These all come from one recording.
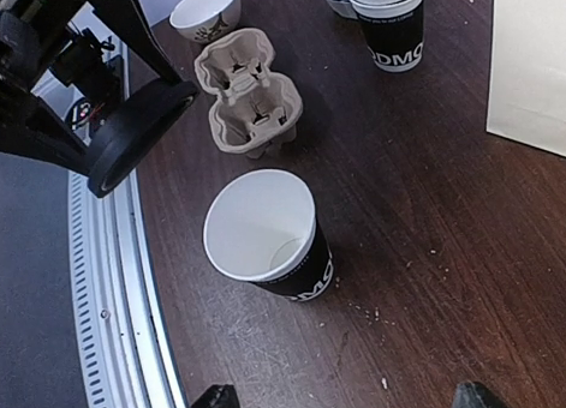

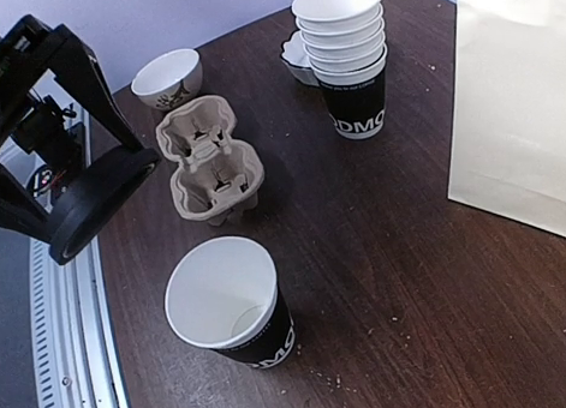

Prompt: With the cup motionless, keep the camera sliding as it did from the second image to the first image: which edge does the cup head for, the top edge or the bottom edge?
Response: The top edge

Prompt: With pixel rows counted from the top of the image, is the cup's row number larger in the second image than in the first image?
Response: Yes

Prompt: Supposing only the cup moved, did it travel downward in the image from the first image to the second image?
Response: Yes

